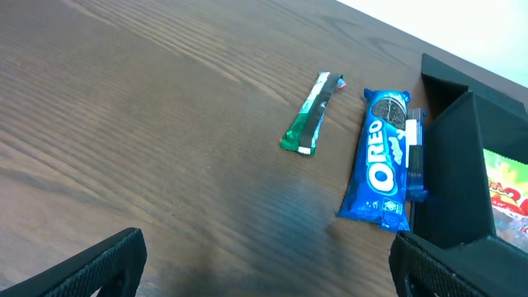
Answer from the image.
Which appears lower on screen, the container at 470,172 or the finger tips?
the finger tips

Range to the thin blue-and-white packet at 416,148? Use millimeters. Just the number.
278

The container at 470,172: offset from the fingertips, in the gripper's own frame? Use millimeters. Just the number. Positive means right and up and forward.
(+173, -44, +122)

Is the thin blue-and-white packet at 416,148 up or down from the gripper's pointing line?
down

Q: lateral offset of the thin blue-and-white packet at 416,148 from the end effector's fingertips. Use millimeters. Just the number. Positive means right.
+157

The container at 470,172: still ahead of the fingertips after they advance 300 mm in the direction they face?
nope

